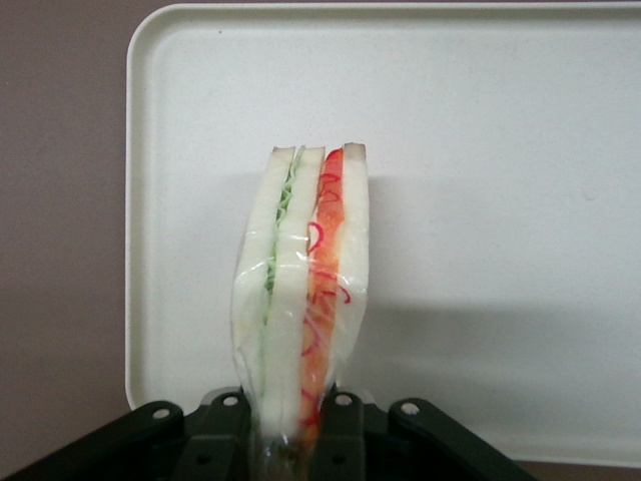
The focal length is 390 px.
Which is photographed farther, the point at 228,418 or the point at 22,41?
the point at 22,41

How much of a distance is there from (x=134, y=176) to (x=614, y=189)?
0.293 metres

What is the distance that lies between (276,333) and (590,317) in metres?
0.205

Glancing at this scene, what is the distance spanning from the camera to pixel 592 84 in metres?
0.229

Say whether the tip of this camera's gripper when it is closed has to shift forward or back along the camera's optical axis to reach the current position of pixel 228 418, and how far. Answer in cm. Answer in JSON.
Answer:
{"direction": "back", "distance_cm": 5.3}

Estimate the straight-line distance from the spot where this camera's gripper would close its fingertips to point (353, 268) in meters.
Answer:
0.052

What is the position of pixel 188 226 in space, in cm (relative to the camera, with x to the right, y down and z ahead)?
(-8.6, -1.2, 24.7)

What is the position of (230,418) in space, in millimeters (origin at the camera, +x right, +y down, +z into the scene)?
(-26, 49, 111)

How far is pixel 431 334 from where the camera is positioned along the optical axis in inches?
9.46

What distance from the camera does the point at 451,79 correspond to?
0.234m

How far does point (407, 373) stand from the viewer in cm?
24.2

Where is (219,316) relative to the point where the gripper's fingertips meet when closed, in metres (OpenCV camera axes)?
(-0.054, -0.007, 0.085)

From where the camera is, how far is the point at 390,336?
0.242 meters

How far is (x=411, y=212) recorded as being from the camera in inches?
9.37

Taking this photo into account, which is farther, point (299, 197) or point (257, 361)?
point (299, 197)

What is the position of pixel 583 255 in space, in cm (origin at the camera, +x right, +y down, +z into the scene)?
(15.8, 0.6, 23.4)

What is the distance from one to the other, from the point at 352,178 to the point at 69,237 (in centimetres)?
19.8

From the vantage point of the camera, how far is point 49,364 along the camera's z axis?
0.853 feet

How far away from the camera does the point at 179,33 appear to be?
242 millimetres

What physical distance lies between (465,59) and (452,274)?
0.130m

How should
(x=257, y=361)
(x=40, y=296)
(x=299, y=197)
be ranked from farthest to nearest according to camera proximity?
(x=40, y=296), (x=299, y=197), (x=257, y=361)

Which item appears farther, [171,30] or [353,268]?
[171,30]

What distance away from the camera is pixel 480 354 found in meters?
0.239

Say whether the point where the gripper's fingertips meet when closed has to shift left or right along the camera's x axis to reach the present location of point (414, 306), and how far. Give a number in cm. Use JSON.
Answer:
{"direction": "right", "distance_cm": 6.8}

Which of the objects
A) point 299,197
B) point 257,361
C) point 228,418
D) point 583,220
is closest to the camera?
point 228,418

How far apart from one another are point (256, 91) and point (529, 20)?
168mm

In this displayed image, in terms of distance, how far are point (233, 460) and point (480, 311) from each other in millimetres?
189
